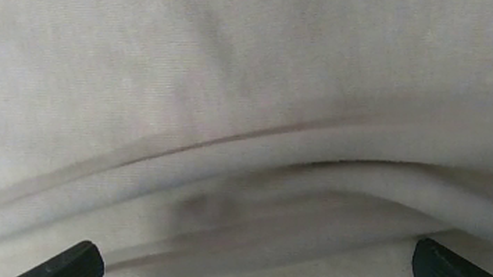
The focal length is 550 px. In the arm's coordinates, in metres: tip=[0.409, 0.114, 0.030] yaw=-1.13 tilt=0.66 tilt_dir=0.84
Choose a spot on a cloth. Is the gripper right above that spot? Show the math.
Cloth: at (234, 67)
Spot straight below the gripper: (270, 234)
Error right in the picture ~ -0.009 m
Error up in the picture ~ 0.049 m
Picture right, in the arm's axes = (cos(yaw), sin(yaw)) = (cos(-1.13), sin(-1.13)) = (0.427, -0.904)
Picture up, in the arm's axes = (-sin(yaw), cos(yaw)) = (0.904, 0.427)
Move = error right * picture right + error up * picture up = -0.009 * (0.427, -0.904) + 0.049 * (0.904, 0.427) = (0.040, 0.029) m
New position = tip + move = (0.409, 0.114) + (0.040, 0.029) = (0.449, 0.143) m
Distance to move = sqrt(0.040**2 + 0.029**2) = 0.049 m
Lined up (within 0.02 m)? 0.049 >= 0.02, so no
